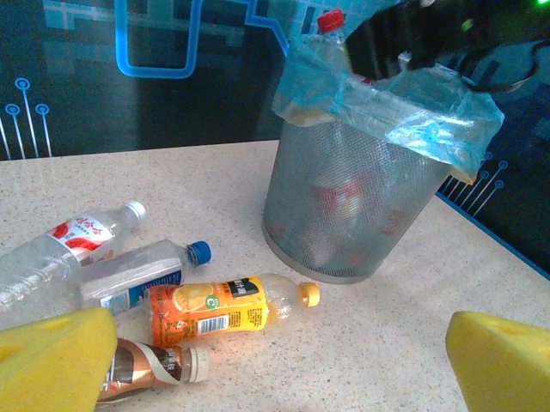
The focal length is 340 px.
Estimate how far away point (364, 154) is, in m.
0.351
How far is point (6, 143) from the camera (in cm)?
51.3
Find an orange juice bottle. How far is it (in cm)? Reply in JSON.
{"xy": [187, 312], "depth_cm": 34.0}
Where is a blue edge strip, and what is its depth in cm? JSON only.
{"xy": [462, 214], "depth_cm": 78.4}
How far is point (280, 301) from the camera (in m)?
0.390
